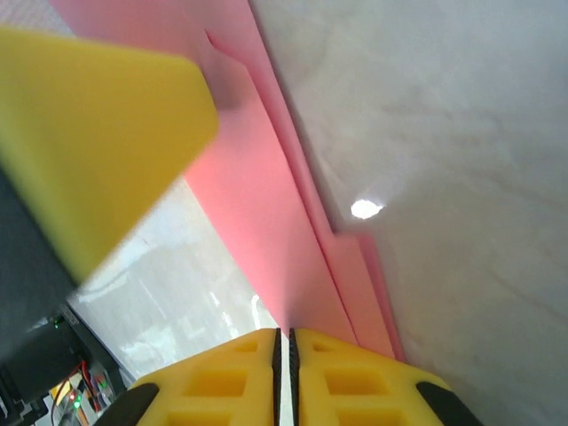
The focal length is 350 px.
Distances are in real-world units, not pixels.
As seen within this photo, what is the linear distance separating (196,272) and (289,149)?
0.240ft

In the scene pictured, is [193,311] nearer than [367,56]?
No

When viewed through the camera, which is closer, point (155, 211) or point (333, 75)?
point (333, 75)

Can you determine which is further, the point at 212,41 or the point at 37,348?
the point at 37,348

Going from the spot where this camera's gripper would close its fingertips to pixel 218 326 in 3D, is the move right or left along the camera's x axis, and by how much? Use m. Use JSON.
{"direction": "left", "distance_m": 0.025}

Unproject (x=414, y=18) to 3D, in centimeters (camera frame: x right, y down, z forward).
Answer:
(1.9, -2.8, 5.0)

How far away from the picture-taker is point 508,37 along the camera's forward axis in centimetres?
4.3

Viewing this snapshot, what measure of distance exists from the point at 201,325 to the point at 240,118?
0.317 feet

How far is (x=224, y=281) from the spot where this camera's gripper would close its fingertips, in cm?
3.4

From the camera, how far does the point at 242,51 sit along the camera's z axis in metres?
0.074

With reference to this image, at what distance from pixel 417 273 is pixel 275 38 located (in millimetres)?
53

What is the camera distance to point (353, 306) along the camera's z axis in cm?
7.8

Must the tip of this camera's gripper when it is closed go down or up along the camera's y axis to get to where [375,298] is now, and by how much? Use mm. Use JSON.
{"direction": "up", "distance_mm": 17}

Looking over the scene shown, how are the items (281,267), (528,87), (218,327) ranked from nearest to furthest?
(528,87), (281,267), (218,327)

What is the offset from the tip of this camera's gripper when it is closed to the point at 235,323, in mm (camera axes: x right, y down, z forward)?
(-17, 3, 30)

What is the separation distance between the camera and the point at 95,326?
31.5 centimetres

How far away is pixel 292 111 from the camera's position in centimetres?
7.1

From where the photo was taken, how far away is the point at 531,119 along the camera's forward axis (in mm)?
45

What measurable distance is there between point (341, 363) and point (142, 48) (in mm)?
98

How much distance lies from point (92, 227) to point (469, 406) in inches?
2.96

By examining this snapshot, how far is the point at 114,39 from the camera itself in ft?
0.358

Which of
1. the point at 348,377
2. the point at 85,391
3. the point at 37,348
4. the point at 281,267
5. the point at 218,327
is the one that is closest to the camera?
the point at 348,377

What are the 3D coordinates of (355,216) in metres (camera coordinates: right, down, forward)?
(0.015, 0.001, 0.070)

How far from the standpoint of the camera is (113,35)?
0.356 feet

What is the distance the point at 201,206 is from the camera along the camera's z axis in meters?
0.108

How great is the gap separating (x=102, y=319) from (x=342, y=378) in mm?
267

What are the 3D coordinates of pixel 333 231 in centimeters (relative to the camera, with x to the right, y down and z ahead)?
(1.2, 0.4, 7.5)
